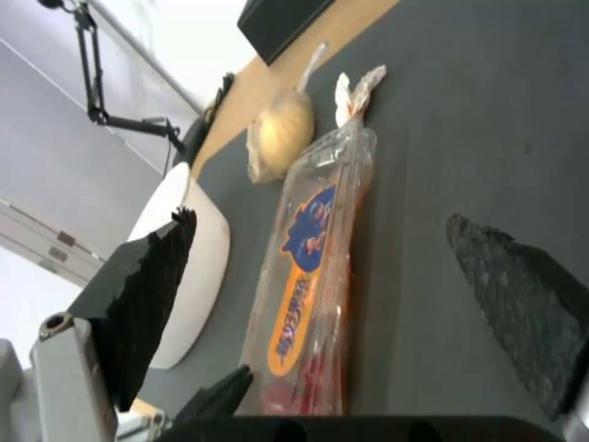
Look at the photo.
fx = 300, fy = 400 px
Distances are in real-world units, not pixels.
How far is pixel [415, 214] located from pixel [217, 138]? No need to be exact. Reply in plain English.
Straight line: 610 mm.

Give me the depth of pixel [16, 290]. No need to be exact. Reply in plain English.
Roughly 867 mm.

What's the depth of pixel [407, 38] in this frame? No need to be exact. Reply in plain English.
Around 337 mm.

